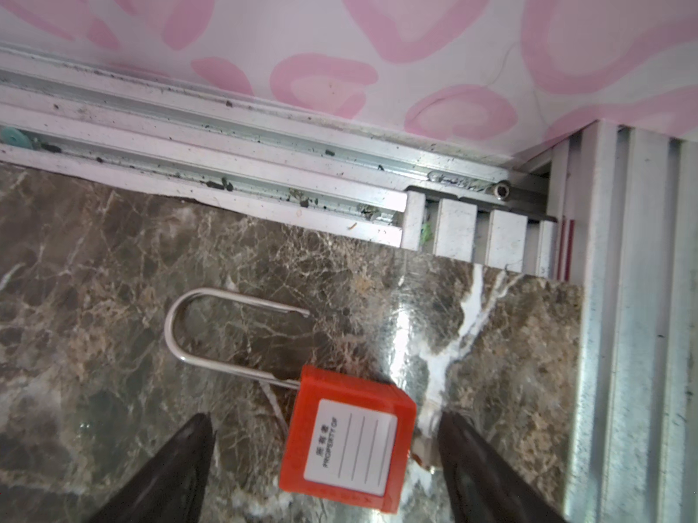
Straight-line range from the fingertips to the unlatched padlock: 2 centimetres.
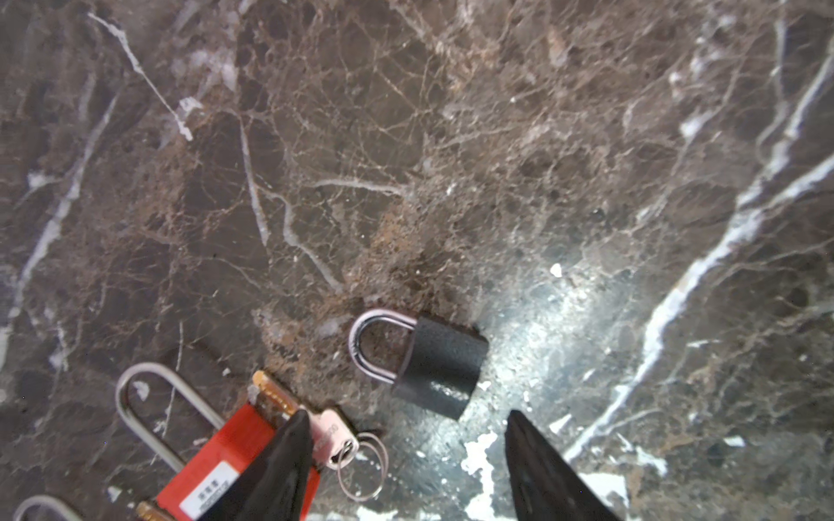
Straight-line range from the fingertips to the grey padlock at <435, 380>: 2 centimetres.
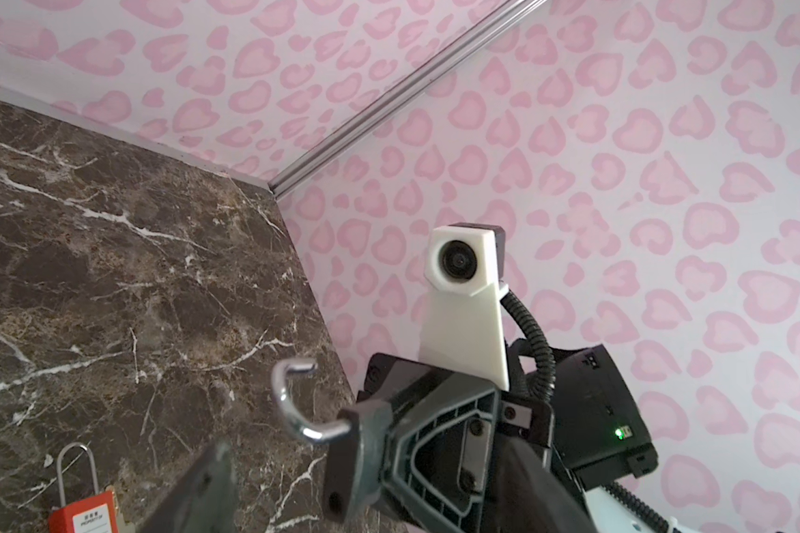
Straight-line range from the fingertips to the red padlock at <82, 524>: 36 centimetres.
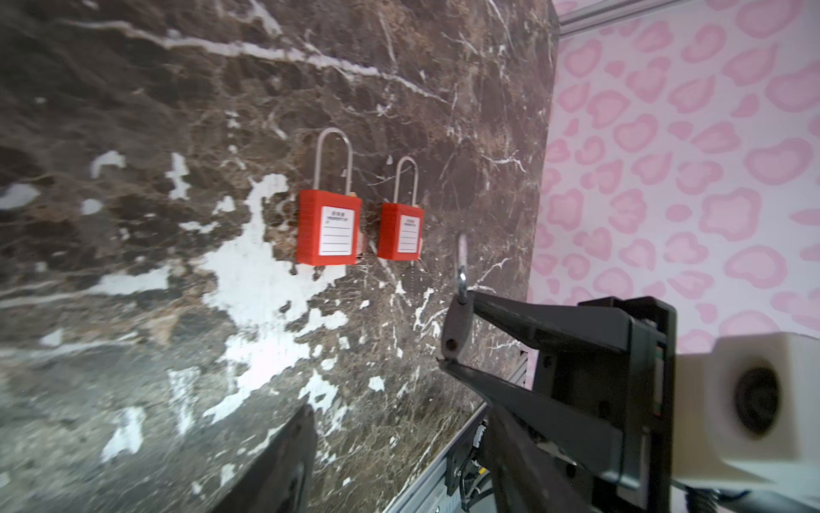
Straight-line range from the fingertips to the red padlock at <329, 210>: 13 centimetres.
